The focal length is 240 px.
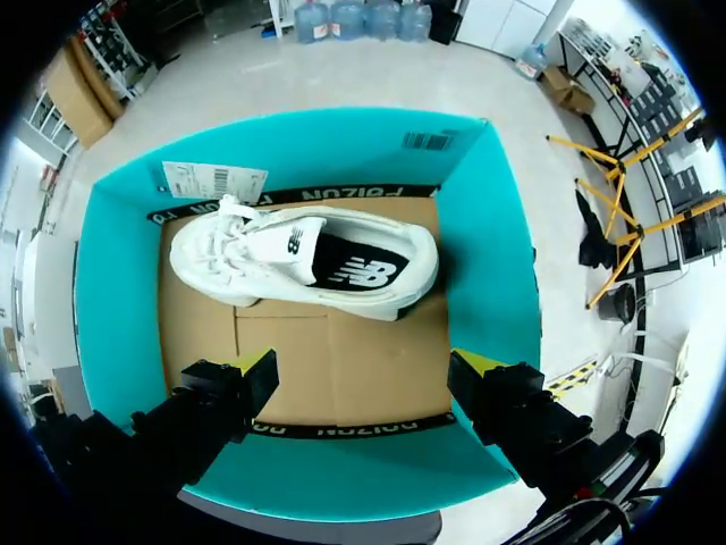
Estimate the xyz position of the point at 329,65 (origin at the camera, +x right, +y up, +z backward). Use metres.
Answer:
(-0.242, 1.399, -1.206)

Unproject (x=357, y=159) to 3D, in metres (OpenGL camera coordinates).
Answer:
(-0.006, 0.096, -0.198)

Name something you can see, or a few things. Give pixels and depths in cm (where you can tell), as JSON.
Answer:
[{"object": "teal box", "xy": [114, 329]}, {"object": "white shoe", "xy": [304, 262], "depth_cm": 16.1}]

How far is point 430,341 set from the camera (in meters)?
0.26

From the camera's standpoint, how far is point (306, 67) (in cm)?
120.2

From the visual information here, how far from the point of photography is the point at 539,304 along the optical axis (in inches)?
4.73

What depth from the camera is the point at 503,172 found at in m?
0.14

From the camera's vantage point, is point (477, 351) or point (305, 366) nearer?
point (477, 351)

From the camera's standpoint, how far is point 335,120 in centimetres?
14.6

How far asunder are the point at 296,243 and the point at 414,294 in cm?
9.0

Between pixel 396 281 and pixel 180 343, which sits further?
pixel 180 343

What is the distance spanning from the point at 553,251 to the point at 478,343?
1379mm

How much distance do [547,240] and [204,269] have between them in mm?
1548

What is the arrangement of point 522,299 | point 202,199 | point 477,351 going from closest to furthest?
point 522,299, point 477,351, point 202,199

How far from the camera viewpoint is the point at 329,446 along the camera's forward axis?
0.639 ft

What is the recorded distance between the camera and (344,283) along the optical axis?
218 millimetres

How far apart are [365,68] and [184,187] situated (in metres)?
1.64

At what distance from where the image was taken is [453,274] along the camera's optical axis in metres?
0.25
